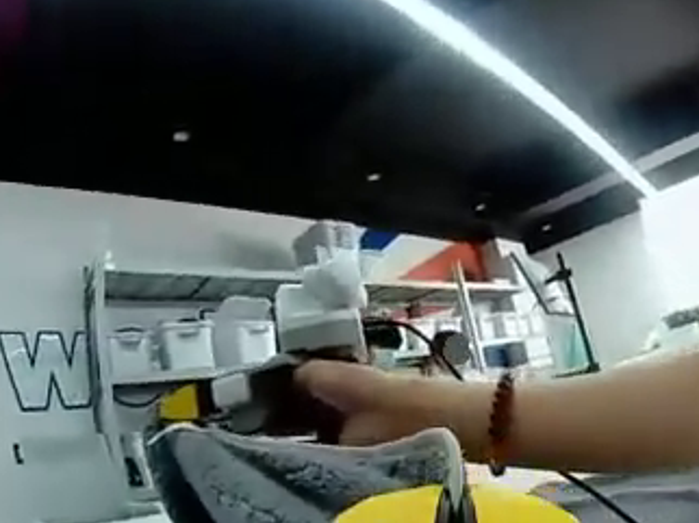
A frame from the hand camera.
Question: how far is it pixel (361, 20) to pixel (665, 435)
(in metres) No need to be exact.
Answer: 2.6 meters

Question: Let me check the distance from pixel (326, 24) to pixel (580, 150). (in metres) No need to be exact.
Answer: 3.0 meters

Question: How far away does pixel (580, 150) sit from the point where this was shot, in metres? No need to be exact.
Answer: 4.0 meters

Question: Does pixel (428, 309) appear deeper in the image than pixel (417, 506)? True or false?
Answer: true

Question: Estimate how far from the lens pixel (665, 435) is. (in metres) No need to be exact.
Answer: 0.2 meters

